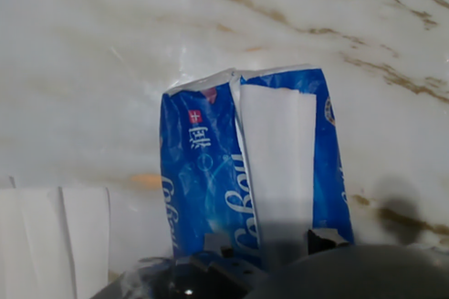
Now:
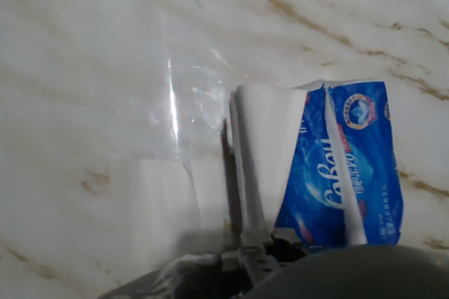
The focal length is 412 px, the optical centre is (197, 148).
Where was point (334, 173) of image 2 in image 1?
[248, 204]
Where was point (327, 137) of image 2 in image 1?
[238, 151]
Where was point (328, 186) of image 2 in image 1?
[239, 223]
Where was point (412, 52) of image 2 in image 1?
[372, 28]
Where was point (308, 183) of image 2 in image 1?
[211, 220]
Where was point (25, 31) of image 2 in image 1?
out of view
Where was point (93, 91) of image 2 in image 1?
out of view
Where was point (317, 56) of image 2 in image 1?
[239, 39]
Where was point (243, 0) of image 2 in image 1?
out of view
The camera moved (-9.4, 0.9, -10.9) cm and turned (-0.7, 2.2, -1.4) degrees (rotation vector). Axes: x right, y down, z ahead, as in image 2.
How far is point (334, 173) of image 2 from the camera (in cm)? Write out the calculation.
Same point in image 1: (248, 204)
Lens distortion: small
With the camera's turn undone = (248, 204) rotated by (0.7, -2.2, 1.4) degrees = (231, 200)
Parallax in x = 231 − 334 = -103 px
Pixels from centre = 231 − 197 = 34 px
Depth = (focal length × move right − pixels from centre × move ahead) / parallax = (412 × (-9.4) − 34 × (-10.9)) / (-103) = (-3872.8 − (-370.6)) / (-103) = -3502.2 / (-103) = 34.0 cm
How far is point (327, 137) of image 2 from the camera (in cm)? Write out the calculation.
Same point in image 1: (238, 151)
Lens distortion: small
With the camera's turn undone = (238, 151) rotated by (0.7, -2.2, 1.4) degrees = (222, 147)
Parallax in x = 222 − 327 = -105 px
Pixels from centre = 222 − 197 = 25 px
Depth = (focal length × move right − pixels from centre × move ahead) / parallax = (412 × (-9.4) − 25 × (-10.9)) / (-105) = (-3872.8 − (-272.5)) / (-105) = -3600.3 / (-105) = 34.3 cm
